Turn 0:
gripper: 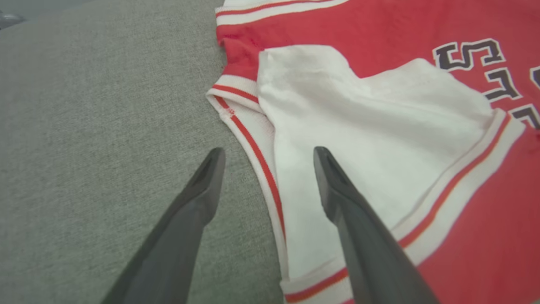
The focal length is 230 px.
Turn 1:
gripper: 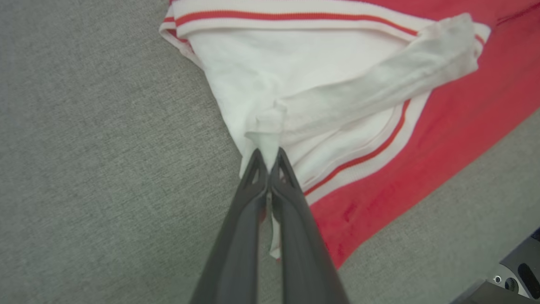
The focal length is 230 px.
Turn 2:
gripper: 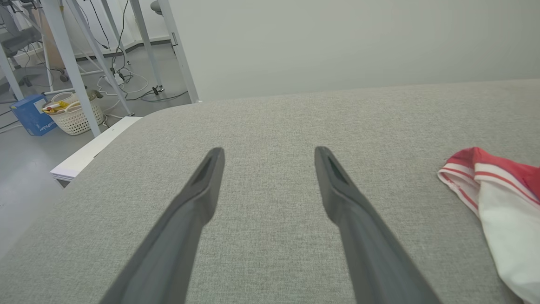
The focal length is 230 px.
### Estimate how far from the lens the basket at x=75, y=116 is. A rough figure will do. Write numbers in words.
One thousand one hundred forty-eight millimetres.

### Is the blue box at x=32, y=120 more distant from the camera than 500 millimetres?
Yes.

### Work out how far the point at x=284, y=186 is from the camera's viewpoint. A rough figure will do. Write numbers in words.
Two hundred forty-four millimetres.

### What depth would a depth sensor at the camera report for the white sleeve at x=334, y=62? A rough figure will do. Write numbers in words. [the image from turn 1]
One hundred twenty-three millimetres.

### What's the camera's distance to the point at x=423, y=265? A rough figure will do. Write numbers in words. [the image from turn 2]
One hundred seventy-five millimetres.

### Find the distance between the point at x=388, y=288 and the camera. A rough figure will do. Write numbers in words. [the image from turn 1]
One hundred thirty-seven millimetres.

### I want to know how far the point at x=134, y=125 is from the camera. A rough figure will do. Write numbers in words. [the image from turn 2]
Four hundred forty-three millimetres.

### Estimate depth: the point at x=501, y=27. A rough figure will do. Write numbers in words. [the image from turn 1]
One hundred forty-two millimetres.

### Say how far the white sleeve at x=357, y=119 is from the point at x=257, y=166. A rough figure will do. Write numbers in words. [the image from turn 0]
Sixty-five millimetres.

